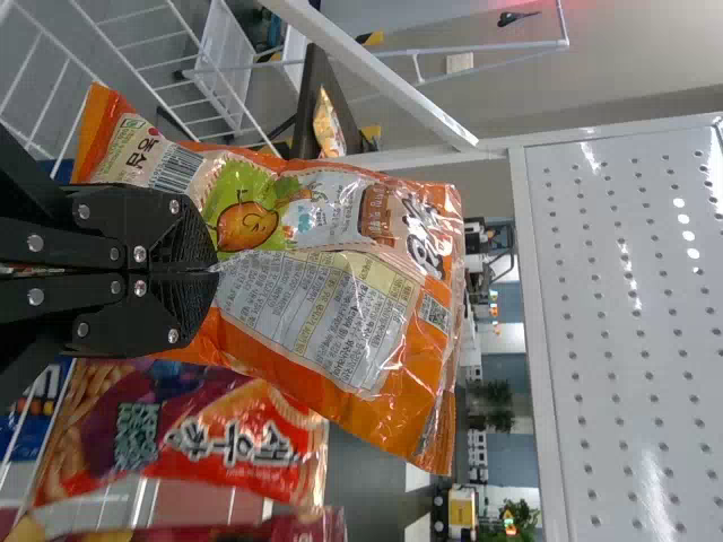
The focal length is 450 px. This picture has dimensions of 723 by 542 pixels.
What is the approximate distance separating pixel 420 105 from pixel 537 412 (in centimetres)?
27.5

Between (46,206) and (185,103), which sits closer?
(46,206)

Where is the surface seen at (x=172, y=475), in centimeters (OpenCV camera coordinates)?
(-13.4, 14.4, 30.6)

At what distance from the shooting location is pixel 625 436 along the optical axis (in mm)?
310

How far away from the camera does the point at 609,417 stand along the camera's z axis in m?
0.32

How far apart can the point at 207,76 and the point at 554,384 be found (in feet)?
6.88

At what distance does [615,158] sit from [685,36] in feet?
6.01

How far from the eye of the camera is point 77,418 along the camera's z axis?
1.032 feet

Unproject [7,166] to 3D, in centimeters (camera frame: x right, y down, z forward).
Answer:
(-7.7, -2.2, 9.4)

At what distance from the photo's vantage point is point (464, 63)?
6.461ft

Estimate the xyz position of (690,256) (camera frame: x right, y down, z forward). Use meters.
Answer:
(0.257, -0.009, 0.349)

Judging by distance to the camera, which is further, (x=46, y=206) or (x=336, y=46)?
(x=336, y=46)

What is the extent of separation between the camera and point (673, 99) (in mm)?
1687

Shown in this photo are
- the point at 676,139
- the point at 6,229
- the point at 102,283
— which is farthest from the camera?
the point at 676,139

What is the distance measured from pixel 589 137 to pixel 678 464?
0.29 meters

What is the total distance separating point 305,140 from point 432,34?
1.26 m

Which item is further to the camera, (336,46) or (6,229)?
(336,46)

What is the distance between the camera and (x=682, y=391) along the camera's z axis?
12.30 inches

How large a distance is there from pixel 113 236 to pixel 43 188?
2.0 centimetres

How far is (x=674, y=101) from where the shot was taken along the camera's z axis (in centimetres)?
169.2

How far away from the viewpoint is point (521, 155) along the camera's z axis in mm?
432

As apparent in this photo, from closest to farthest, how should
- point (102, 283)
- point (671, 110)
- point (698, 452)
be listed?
1. point (102, 283)
2. point (698, 452)
3. point (671, 110)

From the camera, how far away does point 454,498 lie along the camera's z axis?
256.89 inches
